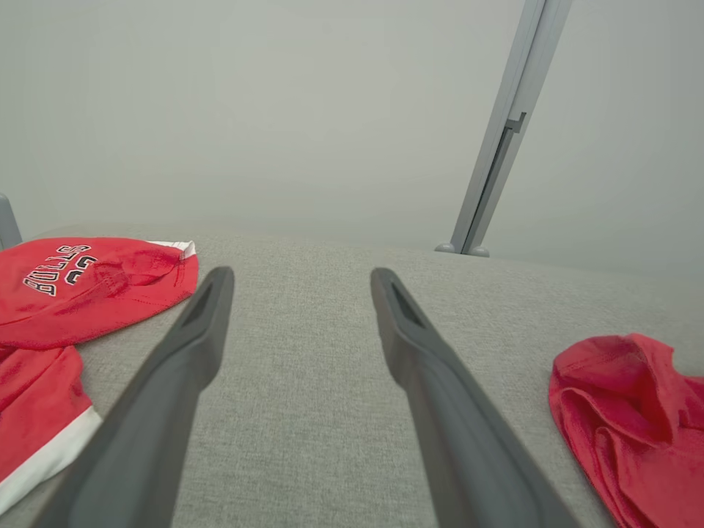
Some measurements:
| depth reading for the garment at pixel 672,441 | 21 cm |
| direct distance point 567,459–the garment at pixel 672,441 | 6 cm |
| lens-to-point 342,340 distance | 28 cm |
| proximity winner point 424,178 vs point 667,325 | Point 667,325 |
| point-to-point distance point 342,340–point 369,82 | 48 cm |
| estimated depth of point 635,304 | 39 cm |
